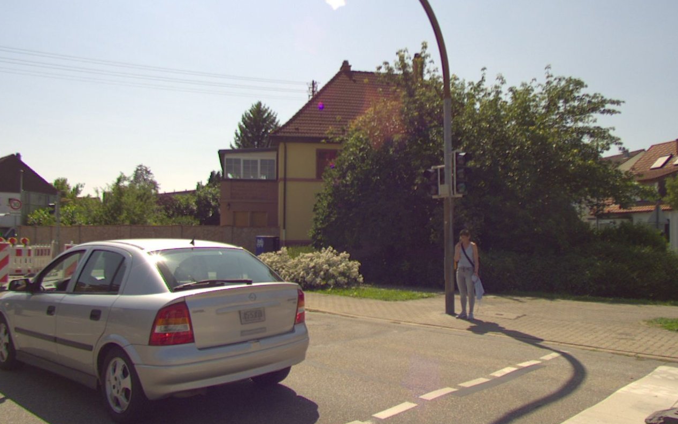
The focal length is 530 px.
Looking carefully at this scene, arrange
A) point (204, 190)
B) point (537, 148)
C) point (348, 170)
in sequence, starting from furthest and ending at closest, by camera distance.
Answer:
point (204, 190) > point (348, 170) > point (537, 148)

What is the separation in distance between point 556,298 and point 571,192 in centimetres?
617

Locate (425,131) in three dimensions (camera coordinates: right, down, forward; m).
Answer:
(3.23, -2.92, 19.94)

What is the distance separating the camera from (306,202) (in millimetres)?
27337

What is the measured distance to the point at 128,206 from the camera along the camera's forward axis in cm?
3488

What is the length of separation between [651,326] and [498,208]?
8094 mm

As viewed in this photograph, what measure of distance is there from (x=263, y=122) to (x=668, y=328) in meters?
53.1

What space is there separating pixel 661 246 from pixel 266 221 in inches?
708

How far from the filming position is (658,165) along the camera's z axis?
44.5m

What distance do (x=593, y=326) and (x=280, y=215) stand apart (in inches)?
770

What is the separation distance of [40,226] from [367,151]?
23.7 meters

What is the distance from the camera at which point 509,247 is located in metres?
16.8

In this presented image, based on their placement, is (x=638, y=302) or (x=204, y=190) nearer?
(x=638, y=302)

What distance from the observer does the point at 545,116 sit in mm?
19227

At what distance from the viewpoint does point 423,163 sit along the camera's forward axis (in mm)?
17589

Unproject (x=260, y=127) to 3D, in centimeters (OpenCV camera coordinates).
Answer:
(-868, -916, 5968)

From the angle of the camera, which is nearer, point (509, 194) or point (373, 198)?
point (509, 194)

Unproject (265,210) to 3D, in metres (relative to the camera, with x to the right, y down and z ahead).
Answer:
(-3.86, -0.04, 28.15)

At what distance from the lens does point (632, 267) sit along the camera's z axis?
15007 mm

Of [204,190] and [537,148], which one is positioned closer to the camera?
[537,148]

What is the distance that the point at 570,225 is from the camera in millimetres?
16863

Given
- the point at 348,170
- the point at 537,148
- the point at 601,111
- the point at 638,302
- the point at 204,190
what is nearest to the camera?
the point at 638,302

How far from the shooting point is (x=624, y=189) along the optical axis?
18.3m
